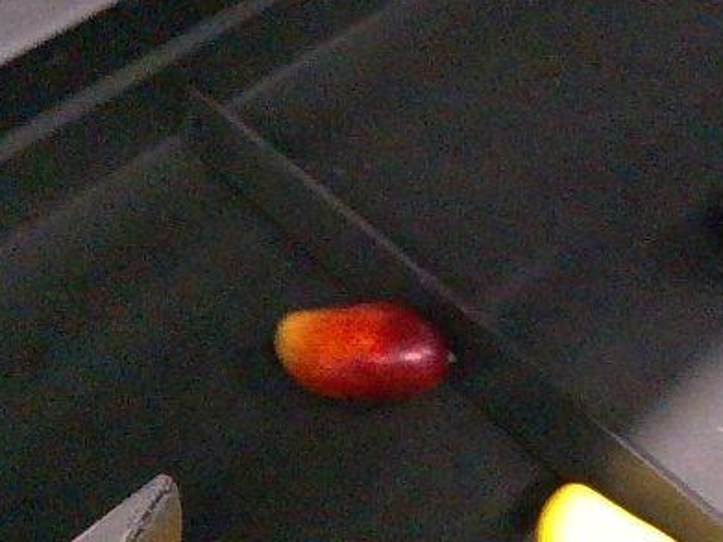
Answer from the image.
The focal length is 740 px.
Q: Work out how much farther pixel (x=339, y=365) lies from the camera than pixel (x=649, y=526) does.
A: The gap is 9.4 cm.
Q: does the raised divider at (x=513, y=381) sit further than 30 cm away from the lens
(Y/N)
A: Y
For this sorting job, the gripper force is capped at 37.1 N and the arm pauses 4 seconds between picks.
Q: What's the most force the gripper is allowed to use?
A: The gripper force is capped at 37.1 N.
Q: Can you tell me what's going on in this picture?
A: A shiny, mango-like object lies on a dark surface beside a thin raised divider, with a grey tip and a rounded yellow shape poking in at the bottom edge.
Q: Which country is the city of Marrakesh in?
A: Marrakesh is in Morocco.
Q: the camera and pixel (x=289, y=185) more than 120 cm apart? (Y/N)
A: N
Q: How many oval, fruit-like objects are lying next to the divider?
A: Just one
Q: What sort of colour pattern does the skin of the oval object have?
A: Yellow-orange blending into dark red
